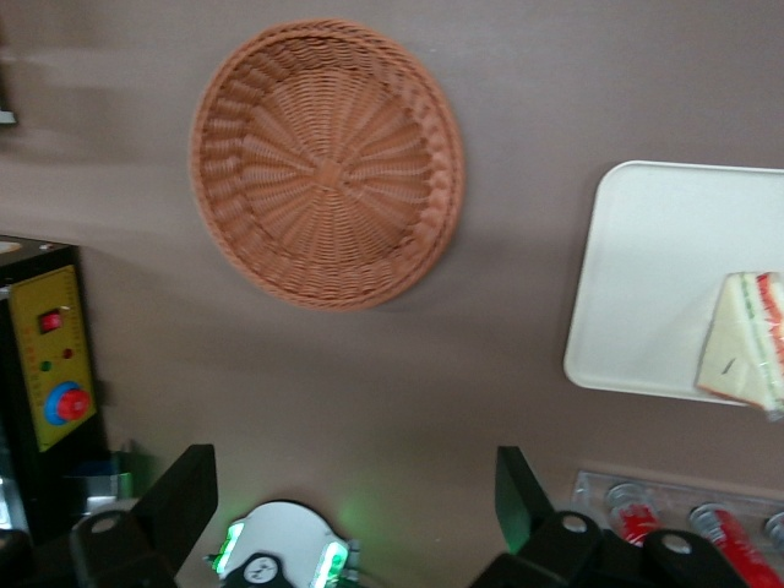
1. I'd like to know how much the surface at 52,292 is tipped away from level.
~88 deg
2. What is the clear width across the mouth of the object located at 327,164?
~275 mm
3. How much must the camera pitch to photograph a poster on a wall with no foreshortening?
~69 deg
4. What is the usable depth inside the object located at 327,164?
~46 mm
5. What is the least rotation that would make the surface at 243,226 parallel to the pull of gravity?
~35 deg
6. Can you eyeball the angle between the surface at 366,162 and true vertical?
~89 deg
